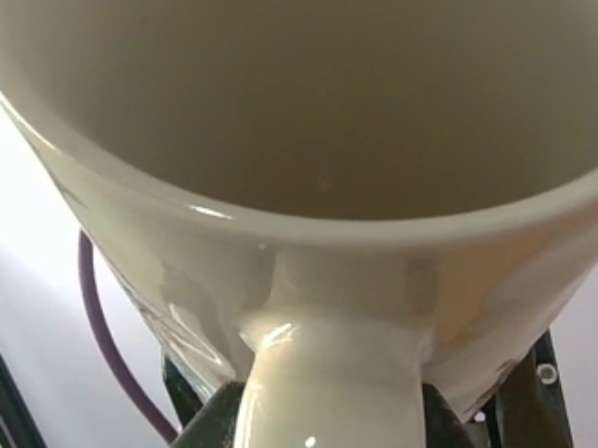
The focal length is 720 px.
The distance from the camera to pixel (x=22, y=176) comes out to 81.3 cm.
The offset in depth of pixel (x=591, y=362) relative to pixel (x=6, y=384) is -15.6 cm.
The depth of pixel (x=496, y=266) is 7.0 cm.
